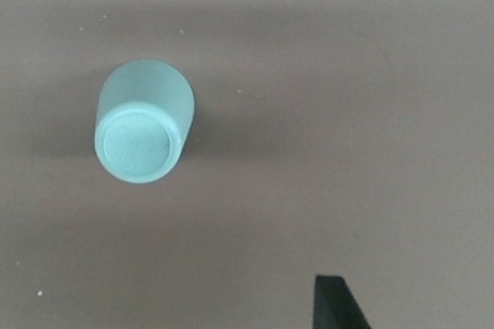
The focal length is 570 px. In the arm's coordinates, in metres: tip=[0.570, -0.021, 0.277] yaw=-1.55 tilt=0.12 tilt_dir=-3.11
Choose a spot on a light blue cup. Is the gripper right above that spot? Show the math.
Light blue cup: pixel (146, 98)
Spot straight below the gripper: (171, 86)
Error right in the image ~ -0.015 m
Error up in the image ~ 0.000 m
Image right, in the arm's axes = (cos(yaw), sin(yaw)) = (cos(-1.55), sin(-1.55)) = (0.021, -1.000)
Image up, in the arm's axes = (-sin(yaw), cos(yaw)) = (1.000, 0.021)
Move = error right * image right + error up * image up = -0.015 * (0.021, -1.000) + 0.000 * (1.000, 0.021) = (0.000, 0.015) m
Goal = tip + move = (0.570, -0.021) + (0.000, 0.015) = (0.570, -0.006) m
Length of the move = sqrt(0.000**2 + 0.015**2) = 0.015 m
Lined up (within 0.02 m)? 0.015 < 0.02, so yes
